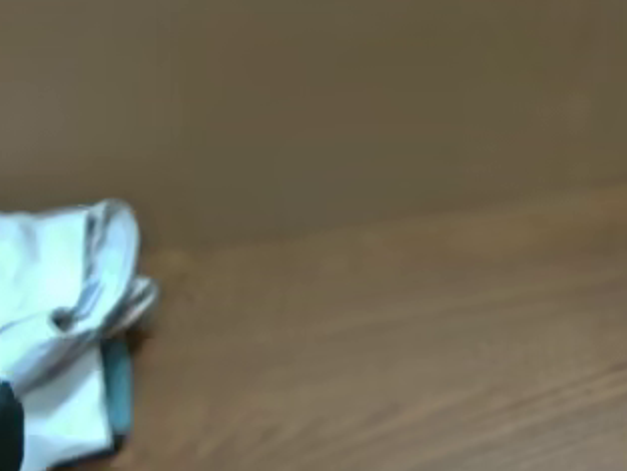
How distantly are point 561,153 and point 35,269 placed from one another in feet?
1.700

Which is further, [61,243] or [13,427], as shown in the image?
[61,243]

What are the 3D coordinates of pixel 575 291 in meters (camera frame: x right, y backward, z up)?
(0.229, -0.563, -0.048)

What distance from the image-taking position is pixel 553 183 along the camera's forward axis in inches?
27.53

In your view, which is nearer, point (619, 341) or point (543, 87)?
point (619, 341)

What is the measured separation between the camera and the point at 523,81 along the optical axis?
620mm

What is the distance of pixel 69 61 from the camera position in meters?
0.543

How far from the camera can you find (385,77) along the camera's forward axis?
596 millimetres

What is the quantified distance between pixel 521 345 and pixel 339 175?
244mm

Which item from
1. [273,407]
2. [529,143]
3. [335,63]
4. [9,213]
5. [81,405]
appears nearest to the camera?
[81,405]

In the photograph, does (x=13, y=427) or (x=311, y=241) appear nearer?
(x=13, y=427)

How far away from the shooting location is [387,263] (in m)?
0.622

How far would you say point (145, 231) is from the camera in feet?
2.156

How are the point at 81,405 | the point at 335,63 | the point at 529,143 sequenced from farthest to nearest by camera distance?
the point at 529,143
the point at 335,63
the point at 81,405

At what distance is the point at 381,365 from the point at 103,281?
0.715 ft

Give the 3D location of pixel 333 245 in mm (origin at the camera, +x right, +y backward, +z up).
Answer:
(21, -657, -9)

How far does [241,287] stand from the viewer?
612mm

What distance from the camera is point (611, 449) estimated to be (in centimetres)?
42.6

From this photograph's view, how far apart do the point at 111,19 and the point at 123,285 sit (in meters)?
0.222

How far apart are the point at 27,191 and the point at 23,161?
3.2 cm

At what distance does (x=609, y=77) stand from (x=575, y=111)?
46mm

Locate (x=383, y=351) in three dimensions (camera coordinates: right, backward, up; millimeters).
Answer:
(56, -523, -91)

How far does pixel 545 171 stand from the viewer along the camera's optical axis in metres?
0.689
